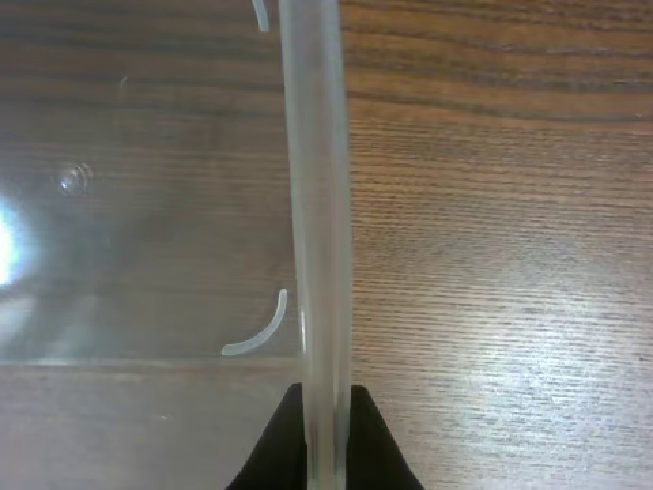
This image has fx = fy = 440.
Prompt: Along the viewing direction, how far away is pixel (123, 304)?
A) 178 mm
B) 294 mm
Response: A

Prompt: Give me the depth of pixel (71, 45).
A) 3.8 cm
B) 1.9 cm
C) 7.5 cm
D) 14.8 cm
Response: D

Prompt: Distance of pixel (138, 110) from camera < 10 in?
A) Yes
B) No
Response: A

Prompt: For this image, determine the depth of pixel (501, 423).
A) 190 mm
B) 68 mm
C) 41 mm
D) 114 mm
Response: A

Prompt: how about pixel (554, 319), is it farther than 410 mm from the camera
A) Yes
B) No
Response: B

